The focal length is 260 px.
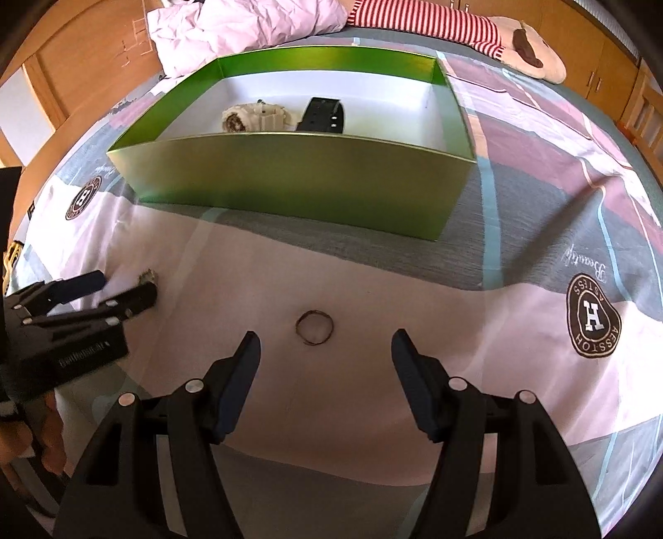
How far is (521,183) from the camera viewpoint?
0.190 m

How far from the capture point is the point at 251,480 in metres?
0.101

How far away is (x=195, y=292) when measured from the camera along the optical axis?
15.5 centimetres

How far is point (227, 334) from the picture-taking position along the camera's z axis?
0.466 feet

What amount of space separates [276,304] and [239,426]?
77 mm

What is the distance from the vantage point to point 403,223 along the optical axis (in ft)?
0.511

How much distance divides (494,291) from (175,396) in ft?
0.590

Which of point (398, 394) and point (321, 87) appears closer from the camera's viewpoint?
point (398, 394)

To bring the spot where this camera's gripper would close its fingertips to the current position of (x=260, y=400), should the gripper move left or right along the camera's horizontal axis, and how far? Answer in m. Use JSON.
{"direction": "left", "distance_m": 0.038}

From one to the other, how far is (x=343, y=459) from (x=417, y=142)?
0.859 feet

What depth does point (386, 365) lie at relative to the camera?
0.130 meters

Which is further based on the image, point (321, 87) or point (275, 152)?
point (321, 87)

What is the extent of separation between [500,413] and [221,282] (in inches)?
6.48

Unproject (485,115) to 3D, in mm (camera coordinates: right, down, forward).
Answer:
(215, -210, 251)

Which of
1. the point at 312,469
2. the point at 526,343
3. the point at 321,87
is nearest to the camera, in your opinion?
the point at 312,469

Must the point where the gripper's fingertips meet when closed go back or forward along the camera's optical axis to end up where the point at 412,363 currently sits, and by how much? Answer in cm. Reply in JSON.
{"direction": "back", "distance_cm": 4.2}

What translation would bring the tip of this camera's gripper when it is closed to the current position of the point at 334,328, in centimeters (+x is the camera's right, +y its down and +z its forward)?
(0.2, -0.4, 1.2)

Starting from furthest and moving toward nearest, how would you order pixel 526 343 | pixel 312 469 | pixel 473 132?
pixel 473 132, pixel 526 343, pixel 312 469

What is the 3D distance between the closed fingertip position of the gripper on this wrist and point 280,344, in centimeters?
3.0

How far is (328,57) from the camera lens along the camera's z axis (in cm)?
21.6

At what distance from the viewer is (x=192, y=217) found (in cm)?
18.3

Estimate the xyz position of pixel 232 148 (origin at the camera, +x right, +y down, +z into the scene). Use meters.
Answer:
(-0.055, -0.070, 0.127)

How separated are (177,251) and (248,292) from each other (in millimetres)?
73

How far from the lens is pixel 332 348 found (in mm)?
136

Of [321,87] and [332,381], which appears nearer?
[332,381]

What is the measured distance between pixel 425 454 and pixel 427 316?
82 millimetres

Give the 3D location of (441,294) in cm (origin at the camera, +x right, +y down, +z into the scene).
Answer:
(7.0, 1.5, 14.6)
